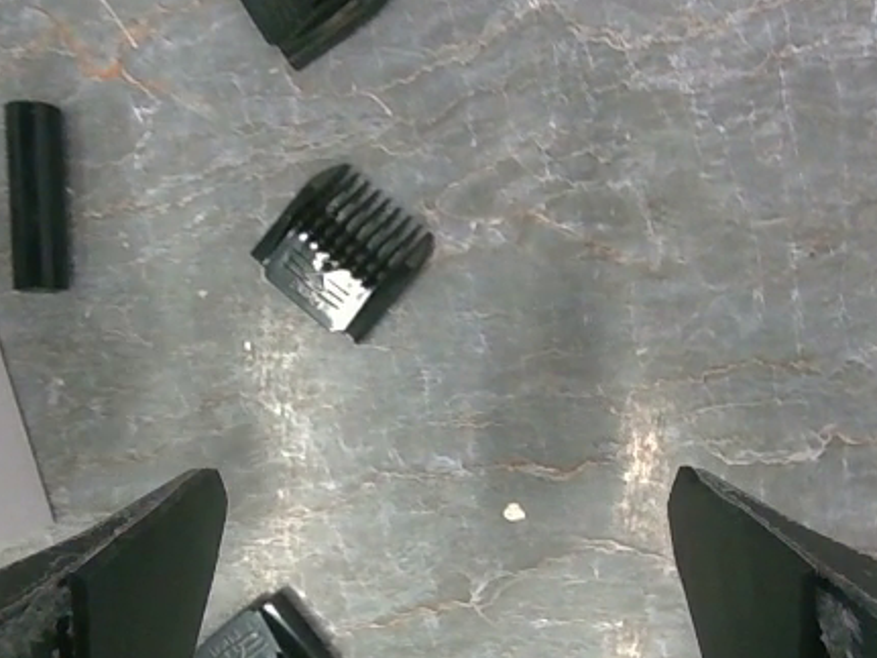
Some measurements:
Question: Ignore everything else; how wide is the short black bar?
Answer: Roughly 0.8 inches

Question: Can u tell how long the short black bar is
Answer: Roughly 2.6 inches

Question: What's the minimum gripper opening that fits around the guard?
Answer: Roughly 1.9 inches

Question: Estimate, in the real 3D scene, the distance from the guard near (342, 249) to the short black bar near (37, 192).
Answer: Roughly 4.4 inches

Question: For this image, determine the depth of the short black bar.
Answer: Roughly 10.9 inches

